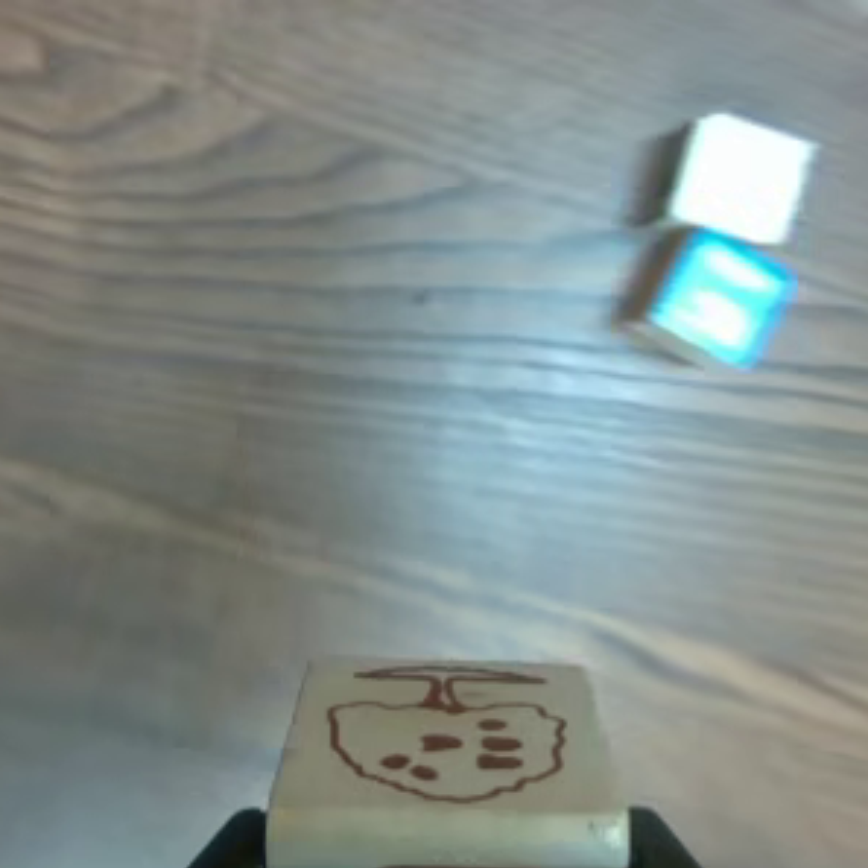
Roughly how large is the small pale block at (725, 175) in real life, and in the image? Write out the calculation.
Actual size ≈ 3.6 cm
Endpoints: (680, 163), (798, 196)
Apparent size = √((798 - 680)² + (196 - 163)²) = 123 px
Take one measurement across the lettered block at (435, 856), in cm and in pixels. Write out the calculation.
Actual size ≈ 3.1 cm
Endpoints: (267, 856), (626, 856)
Apparent size = 626 - 267 = 359 px
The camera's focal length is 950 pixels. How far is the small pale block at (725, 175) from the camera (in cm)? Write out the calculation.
Depth = focal length × actual size / apparent size = 950 × 3.6 / 123 = 27.8 cm
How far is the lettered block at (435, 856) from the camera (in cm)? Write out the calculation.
Depth = focal length × actual size / apparent size = 950 × 3.1 / 359 = 8.2 cm
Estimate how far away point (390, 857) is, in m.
0.080
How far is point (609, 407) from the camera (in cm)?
30.6
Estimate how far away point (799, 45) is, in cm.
29.4
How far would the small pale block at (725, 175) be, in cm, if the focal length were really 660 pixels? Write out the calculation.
Depth = focal length × actual size / apparent size = 660 × 3.6 / 123 = 19.3 cm
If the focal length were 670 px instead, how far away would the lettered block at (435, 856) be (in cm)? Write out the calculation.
Depth = focal length × actual size / apparent size = 670 × 3.1 / 359 = 5.8 cm
